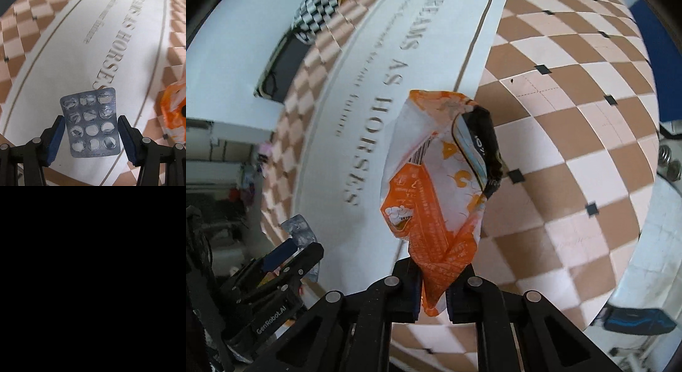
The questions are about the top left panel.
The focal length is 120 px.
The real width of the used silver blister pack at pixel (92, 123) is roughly five centimetres.
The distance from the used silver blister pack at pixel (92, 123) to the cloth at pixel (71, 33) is twenty-two centimetres.
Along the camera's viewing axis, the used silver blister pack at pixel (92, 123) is eleven centimetres out.
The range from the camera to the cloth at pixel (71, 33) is twenty-five centimetres.
